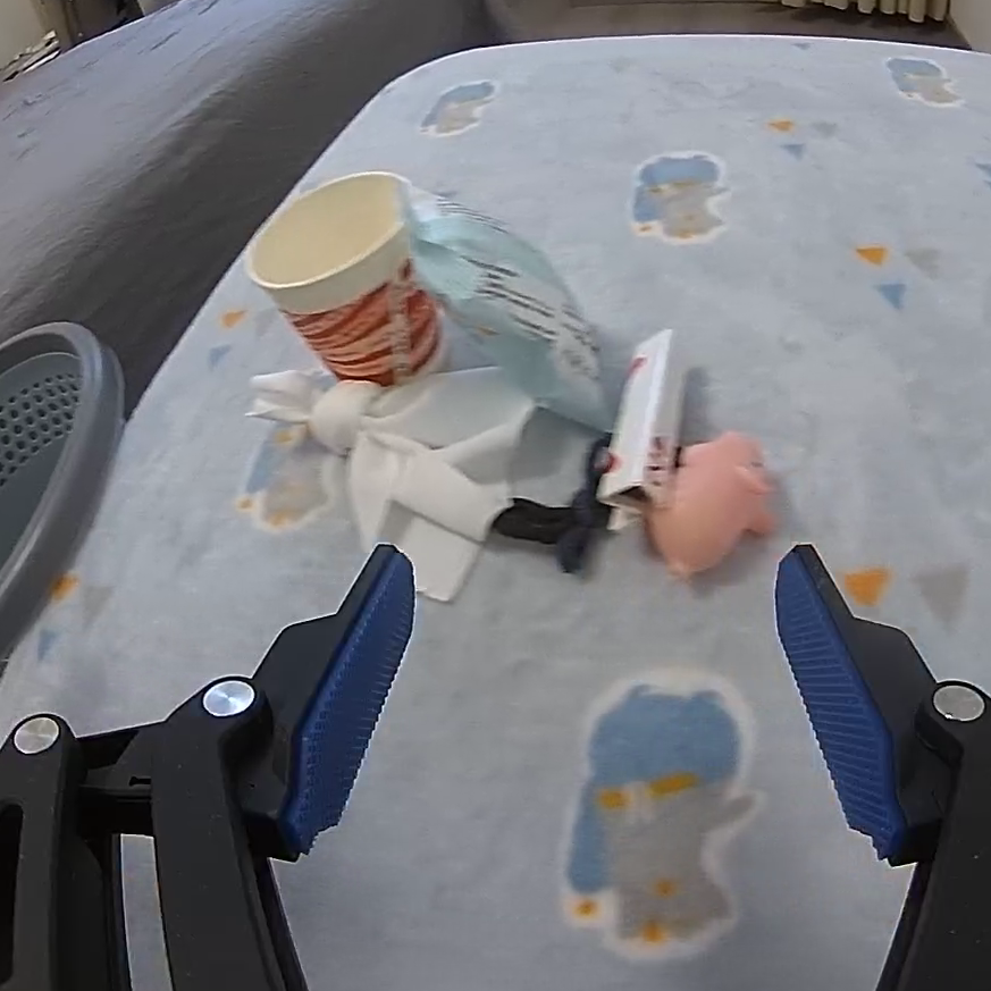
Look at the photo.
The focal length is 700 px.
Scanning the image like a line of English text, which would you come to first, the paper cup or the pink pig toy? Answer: the paper cup
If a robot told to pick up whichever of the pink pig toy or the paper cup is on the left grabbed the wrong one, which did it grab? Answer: the pink pig toy
